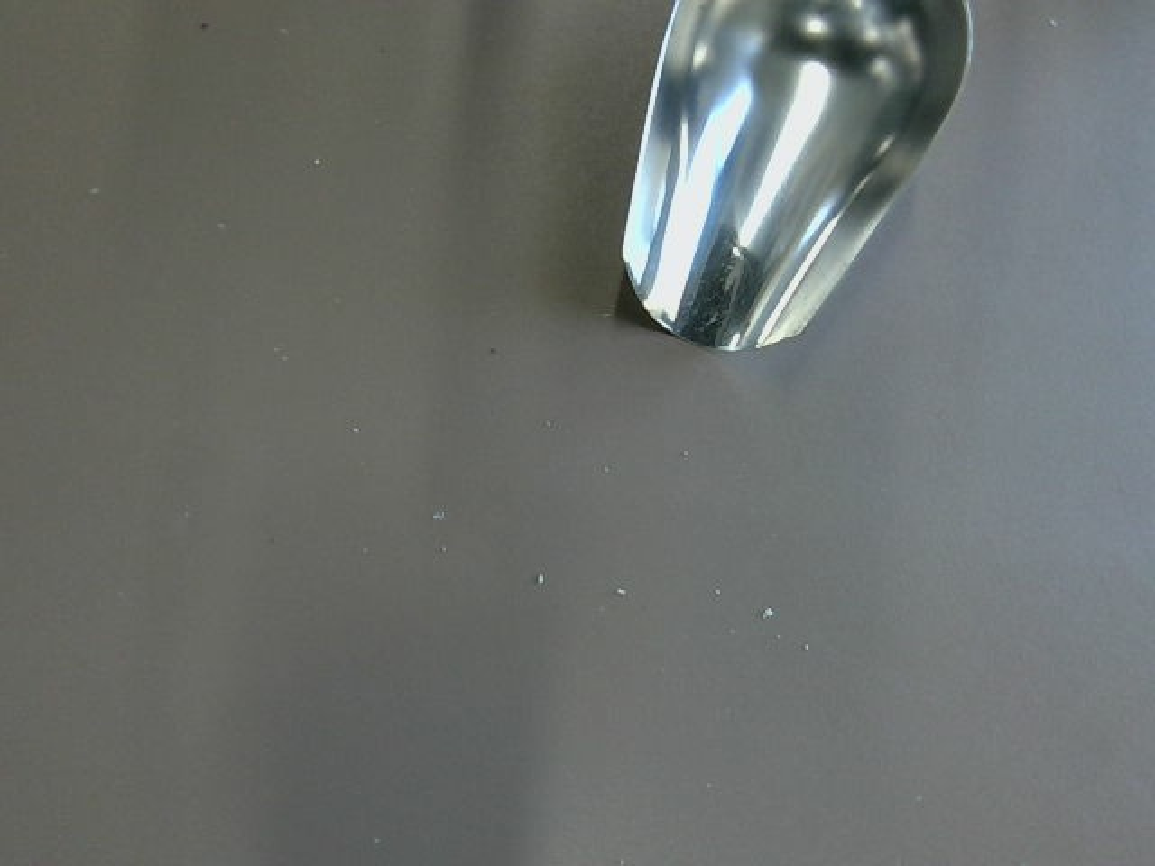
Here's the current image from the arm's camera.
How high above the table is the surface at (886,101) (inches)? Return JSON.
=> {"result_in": 1.0}
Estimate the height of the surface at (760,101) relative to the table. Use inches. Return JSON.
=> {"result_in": 0.8}
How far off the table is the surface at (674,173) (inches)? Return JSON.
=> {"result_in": 0.8}
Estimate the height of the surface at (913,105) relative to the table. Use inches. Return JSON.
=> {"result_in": 1.1}
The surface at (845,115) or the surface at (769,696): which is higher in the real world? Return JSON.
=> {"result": "surface at (845,115)"}
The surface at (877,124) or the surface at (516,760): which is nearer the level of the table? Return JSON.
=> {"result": "surface at (516,760)"}
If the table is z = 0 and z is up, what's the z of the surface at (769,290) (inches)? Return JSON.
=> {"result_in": 0.6}
